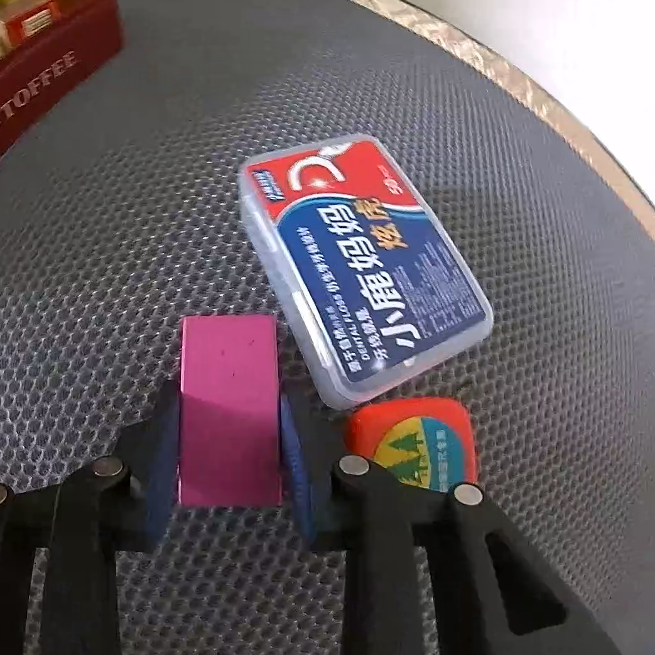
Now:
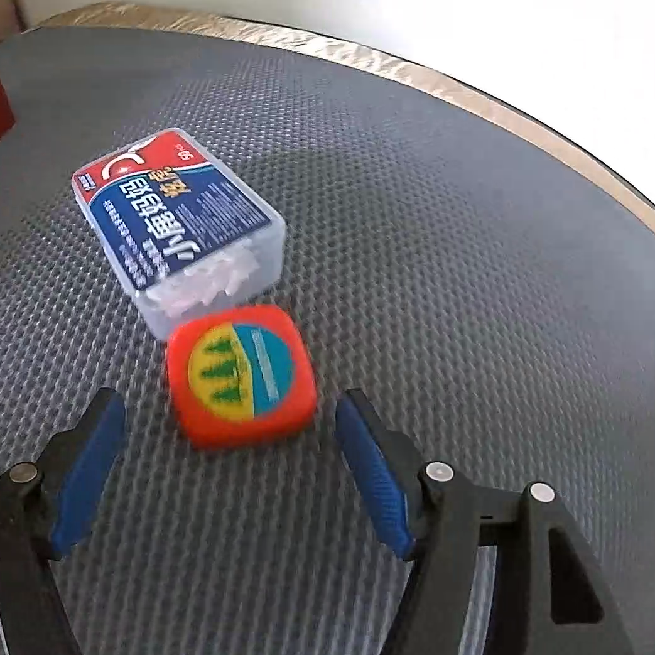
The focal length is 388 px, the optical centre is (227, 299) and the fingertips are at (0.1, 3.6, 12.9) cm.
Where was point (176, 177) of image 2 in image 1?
[388, 219]
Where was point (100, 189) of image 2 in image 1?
[291, 205]
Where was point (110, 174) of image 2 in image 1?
[302, 184]
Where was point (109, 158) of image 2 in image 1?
[295, 157]
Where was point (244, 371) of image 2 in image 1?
[424, 476]
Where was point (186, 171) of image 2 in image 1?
[397, 212]
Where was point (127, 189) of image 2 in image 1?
[330, 219]
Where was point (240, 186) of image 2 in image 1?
[454, 254]
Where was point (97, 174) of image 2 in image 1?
[281, 178]
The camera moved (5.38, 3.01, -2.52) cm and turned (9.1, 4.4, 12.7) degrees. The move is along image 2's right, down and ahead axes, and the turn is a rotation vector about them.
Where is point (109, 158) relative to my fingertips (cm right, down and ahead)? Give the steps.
In image 1: (295, 157)
Lens distortion: too large to triangulate
Depth: about 14.7 cm
Right of the camera: about -4.9 cm
Down from the camera: about -5.8 cm
From the fingertips = (right, down, depth) - fingertips = (-4.9, -5.8, 14.7) - (0.1, 3.6, 12.9) = (-5.0, -9.4, 1.8) cm
If I closed now, would that point be between the fingertips? no
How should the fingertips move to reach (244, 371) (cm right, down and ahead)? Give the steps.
In image 1: (424, 476)
Lens distortion: too large to triangulate
Depth: about 11.1 cm
Right of the camera = (x - centre x) * depth / focal length = (244 - 227) * 11.1 / 388 = 0.5 cm
Down from the camera = (y - centre y) * depth / focal length = (371 - 299) * 11.1 / 388 = 2.1 cm
From the fingertips = (right, down, depth) - fingertips = (0.5, 2.1, 11.1) - (0.1, 3.6, 12.9) = (0.4, -1.5, -1.8) cm
If I closed now, would that point be between the fingertips? no
